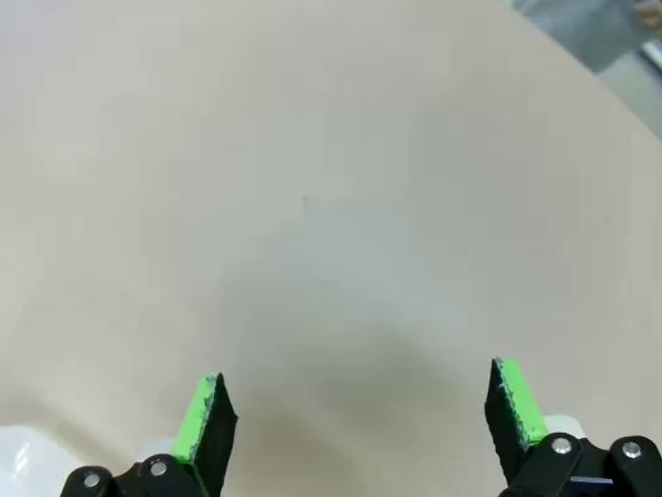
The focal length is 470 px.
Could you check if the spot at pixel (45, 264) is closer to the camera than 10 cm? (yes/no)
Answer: no
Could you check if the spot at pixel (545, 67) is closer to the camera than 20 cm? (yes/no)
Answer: no
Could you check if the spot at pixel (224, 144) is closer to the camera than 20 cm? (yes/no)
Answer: no
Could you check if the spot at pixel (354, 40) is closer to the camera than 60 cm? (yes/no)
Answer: yes
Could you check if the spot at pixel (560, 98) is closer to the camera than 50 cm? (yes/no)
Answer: yes
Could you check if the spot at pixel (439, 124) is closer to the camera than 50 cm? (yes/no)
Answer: yes
